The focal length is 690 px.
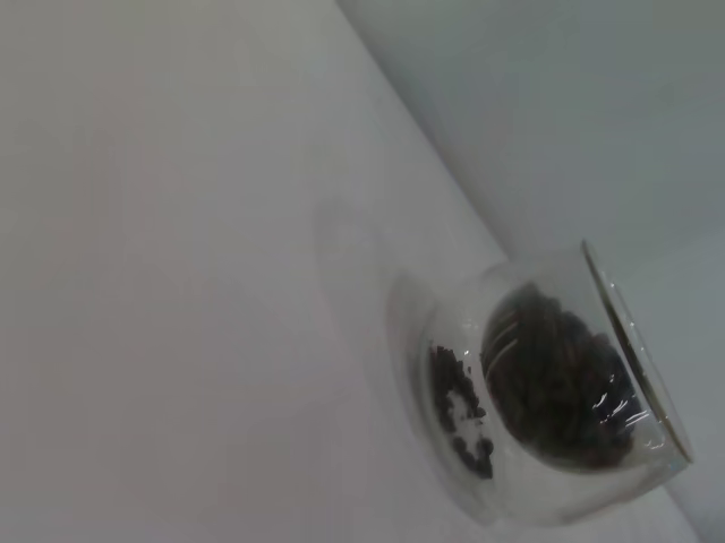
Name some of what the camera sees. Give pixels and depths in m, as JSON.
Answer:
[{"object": "beans", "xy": [555, 386], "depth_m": 0.233}]

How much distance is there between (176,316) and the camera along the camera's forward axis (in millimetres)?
156

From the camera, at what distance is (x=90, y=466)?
119 mm

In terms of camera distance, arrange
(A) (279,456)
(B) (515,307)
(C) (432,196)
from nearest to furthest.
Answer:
(A) (279,456), (B) (515,307), (C) (432,196)

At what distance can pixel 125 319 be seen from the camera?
0.142 meters

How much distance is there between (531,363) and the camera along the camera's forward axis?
0.238m

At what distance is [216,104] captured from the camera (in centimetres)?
21.9

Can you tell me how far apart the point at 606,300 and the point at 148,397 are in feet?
0.499

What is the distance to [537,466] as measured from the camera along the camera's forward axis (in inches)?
9.73

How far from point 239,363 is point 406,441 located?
87 millimetres

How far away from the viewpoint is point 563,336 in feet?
0.769

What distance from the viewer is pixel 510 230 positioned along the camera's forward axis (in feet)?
1.791

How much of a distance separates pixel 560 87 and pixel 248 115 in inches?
11.36

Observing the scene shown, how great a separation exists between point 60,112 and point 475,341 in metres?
0.173

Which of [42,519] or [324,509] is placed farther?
[324,509]

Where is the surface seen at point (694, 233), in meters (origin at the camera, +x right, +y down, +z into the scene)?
(0.263, -0.032, 0.539)

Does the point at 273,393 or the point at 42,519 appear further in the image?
the point at 273,393

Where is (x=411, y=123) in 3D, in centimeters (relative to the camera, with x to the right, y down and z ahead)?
(3.7, -9.9, 45.1)
